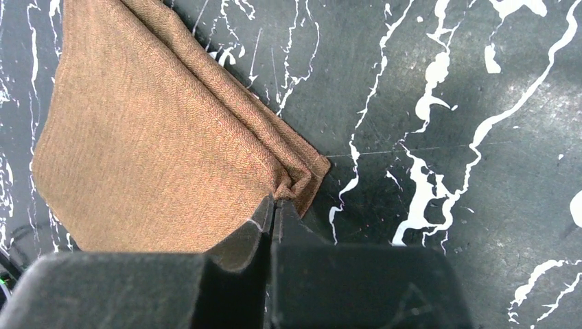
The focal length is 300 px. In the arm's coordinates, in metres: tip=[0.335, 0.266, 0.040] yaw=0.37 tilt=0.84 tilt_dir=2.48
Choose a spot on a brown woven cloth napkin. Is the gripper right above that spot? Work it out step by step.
Brown woven cloth napkin: at (166, 151)
Where the gripper would land: (297, 192)
Gap right in the picture ≈ -0.098 m
Gap up in the picture ≈ 0.019 m
Picture right, in the arm's axes = (cos(yaw), sin(yaw)) = (cos(0.37), sin(0.37)) = (0.932, 0.362)
Picture up, in the arm's axes = (-sin(yaw), cos(yaw)) = (-0.362, 0.932)
Move = gap right × picture right + gap up × picture up = -0.098 × (0.932, 0.362) + 0.019 × (-0.362, 0.932) = (-0.098, -0.018) m
Target = tip + move = (0.335, 0.266) + (-0.098, -0.018) = (0.237, 0.248) m
Distance to move = √((-0.098)² + (-0.018)²) = 0.100 m
Lined up (within 0.02 m)? 0.100 ≥ 0.02, so no
